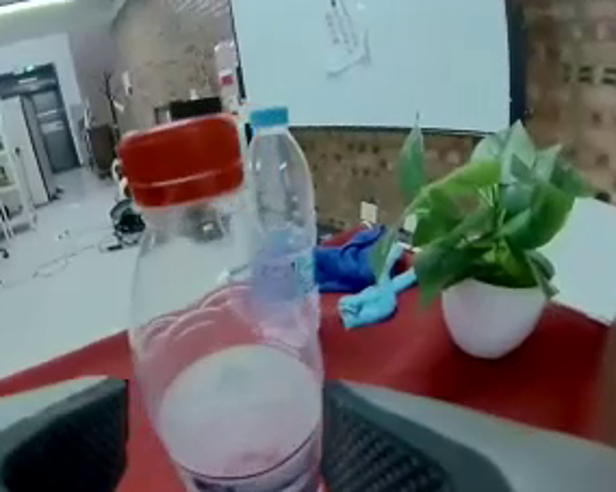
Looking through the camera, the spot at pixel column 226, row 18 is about 184.2 cm away.
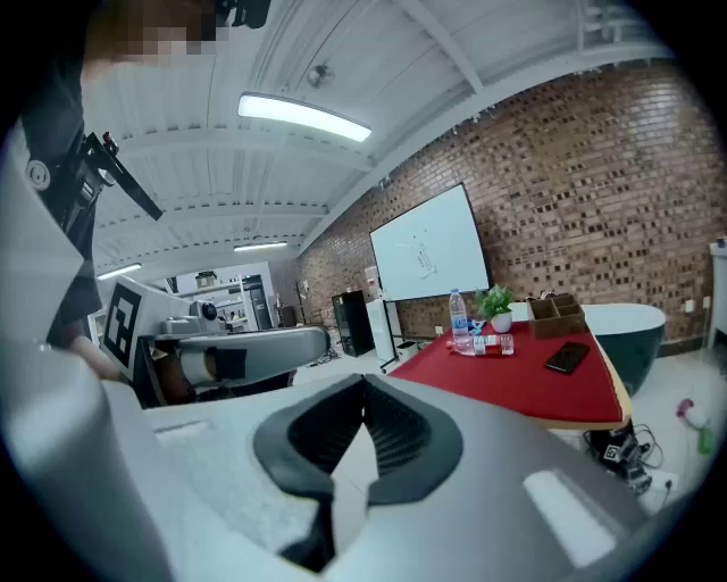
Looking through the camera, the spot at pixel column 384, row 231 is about 193.7 cm away.
